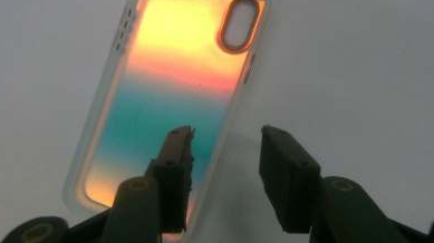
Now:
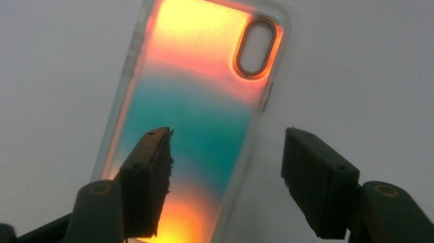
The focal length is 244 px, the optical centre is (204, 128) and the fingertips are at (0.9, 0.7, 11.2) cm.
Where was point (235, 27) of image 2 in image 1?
[220, 4]
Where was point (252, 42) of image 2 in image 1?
[236, 19]
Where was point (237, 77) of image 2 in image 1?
[221, 52]
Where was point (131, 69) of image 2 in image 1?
[121, 45]
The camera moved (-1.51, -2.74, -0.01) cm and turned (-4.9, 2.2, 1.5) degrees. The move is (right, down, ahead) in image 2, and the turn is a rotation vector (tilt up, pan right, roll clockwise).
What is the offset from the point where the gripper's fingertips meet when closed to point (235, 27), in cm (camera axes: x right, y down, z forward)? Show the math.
In image 1: (220, 4)
Lens distortion: small
With the camera's turn undone = (220, 4) rotated by (4.9, -2.2, -1.5) degrees = (207, -24)
Shift in y = -24 − 27 = -51 px
Pixels from centre = -24 − 128 = -152 px
Depth = (focal length × move down − pixels from centre × move ahead) / shift = (244 × (-2.74) − (-152) × (-0.01)) / (-51) = (-668.56 − 1.52) / (-51) = -670.08 / (-51) = 13.1 cm
Right of the camera = (x − centre x) × depth / focal length = (235 − 204) × 13.1 / 244 = 1.7 cm
Down from the camera = (y − centre y) × depth / focal length = (27 − 128) × 13.1 / 244 = -5.4 cm
Offset = (right, down, depth) − fingertips = (1.7, -5.4, 13.1) − (0.9, 0.7, 11.2) = (0.8, -6.1, 1.9) cm
Is that point where the fingertips would close? no
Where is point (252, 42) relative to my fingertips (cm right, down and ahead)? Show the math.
In image 1: (236, 19)
Lens distortion: small
With the camera's turn undone = (236, 19) rotated by (4.9, -2.2, -1.5) degrees = (224, -7)
Shift in y = -7 − 42 = -49 px
Pixels from centre = -7 − 128 = -135 px
Depth = (focal length × move down − pixels from centre × move ahead) / shift = (244 × (-2.74) − (-135) × (-0.01)) / (-49) = (-668.56 − 1.35) / (-49) = -669.91 / (-49) = 13.7 cm
Right of the camera = (x − centre x) × depth / focal length = (252 − 204) × 13.7 / 244 = 2.7 cm
Down from the camera = (y − centre y) × depth / focal length = (42 − 128) × 13.7 / 244 = -4.8 cm
Offset = (right, down, depth) − fingertips = (2.7, -4.8, 13.7) − (0.9, 0.7, 11.2) = (1.8, -5.5, 2.5) cm
Is that point where the fingertips would close? no
